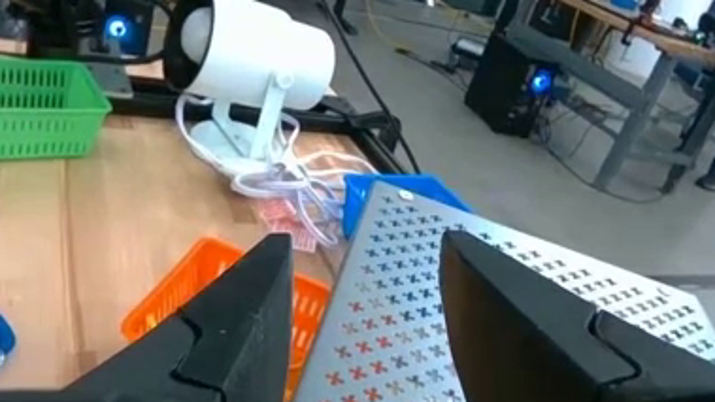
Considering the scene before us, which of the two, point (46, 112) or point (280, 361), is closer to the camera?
point (280, 361)

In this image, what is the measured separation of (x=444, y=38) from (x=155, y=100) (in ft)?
16.151

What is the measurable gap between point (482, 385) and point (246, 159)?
56.3 centimetres

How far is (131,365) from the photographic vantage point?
0.062m

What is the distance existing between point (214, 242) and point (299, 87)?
0.243 meters

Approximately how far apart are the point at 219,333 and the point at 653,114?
3815 millimetres

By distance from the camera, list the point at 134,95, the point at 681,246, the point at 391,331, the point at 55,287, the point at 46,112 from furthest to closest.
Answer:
1. the point at 681,246
2. the point at 134,95
3. the point at 46,112
4. the point at 55,287
5. the point at 391,331

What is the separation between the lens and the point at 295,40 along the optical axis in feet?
1.997

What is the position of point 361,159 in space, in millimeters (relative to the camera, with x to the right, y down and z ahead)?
(3, -52, 761)

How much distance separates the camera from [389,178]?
61.2cm

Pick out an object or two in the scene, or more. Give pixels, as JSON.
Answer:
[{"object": "bin", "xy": [10, 104]}]

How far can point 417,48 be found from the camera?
4925 millimetres

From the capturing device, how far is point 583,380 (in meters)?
0.065

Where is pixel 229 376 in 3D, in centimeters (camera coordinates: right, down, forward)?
(-1.3, 1.7, 6.1)

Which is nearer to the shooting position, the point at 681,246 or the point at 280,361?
the point at 280,361

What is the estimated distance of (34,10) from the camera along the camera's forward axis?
0.580 meters

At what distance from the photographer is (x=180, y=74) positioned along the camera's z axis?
0.592 meters

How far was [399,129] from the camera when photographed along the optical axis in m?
0.829
